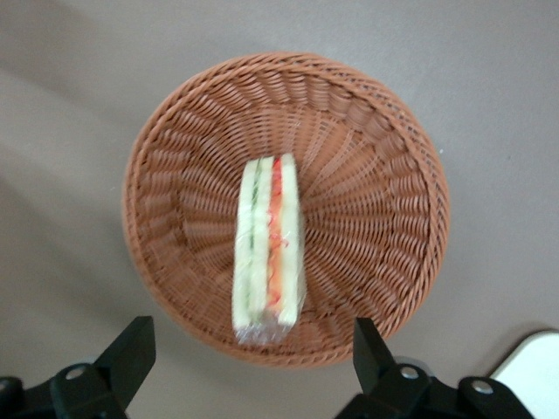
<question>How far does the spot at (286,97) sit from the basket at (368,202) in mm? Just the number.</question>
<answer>125</answer>
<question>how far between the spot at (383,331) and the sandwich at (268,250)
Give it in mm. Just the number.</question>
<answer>137</answer>
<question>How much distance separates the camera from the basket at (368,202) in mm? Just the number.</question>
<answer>328</answer>
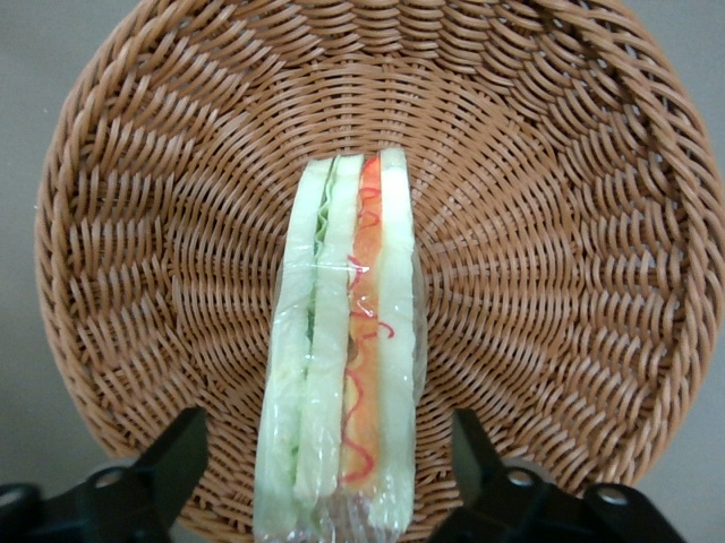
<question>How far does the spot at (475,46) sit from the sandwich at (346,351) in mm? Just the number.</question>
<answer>144</answer>
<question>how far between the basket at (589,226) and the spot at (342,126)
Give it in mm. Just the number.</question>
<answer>129</answer>
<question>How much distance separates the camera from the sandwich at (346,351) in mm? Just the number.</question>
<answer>150</answer>
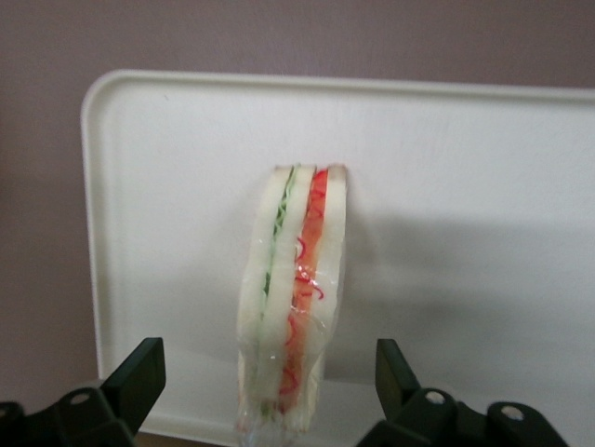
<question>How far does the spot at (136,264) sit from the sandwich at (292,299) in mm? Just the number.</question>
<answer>157</answer>
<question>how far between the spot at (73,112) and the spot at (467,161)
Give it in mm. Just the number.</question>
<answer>265</answer>
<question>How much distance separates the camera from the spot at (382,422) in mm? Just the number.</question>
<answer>88</answer>
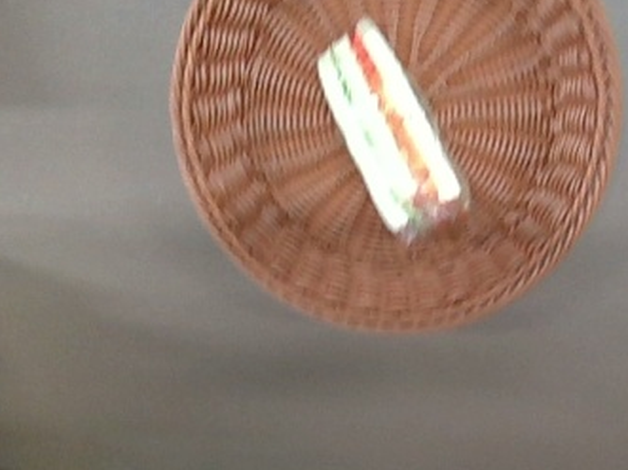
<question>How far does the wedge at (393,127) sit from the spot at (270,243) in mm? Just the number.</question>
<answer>136</answer>
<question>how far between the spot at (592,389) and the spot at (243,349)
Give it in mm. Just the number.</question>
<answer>287</answer>
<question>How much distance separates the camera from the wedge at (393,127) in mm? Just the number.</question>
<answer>456</answer>
